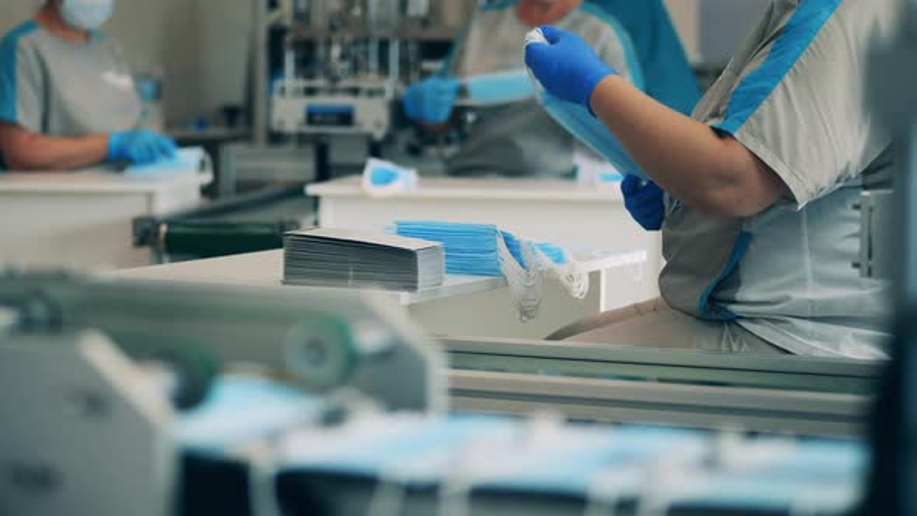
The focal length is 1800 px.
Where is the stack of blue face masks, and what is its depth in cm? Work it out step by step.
Location: (474, 246)
Opposite edges: (395, 229), (566, 261)
Size in pixels = sqrt((566 - 395)^2 + (261 - 229)^2) = 174 px
True size ≈ 29.6 cm
Distance from the camera = focal length * true size / size in pixels = 1800 * 29.6 / 174 = 306.2 cm
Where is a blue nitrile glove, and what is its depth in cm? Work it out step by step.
Location: (566, 66)
Opposite edges: (530, 44), (594, 87)
Size in pixels = sqrt((594 - 530)^2 + (87 - 44)^2) = 77 px
True size ≈ 12.4 cm
Distance from the camera = focal length * true size / size in pixels = 1800 * 12.4 / 77 = 289.9 cm
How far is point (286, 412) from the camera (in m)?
1.802
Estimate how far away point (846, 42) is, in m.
2.628
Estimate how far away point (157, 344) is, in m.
1.811
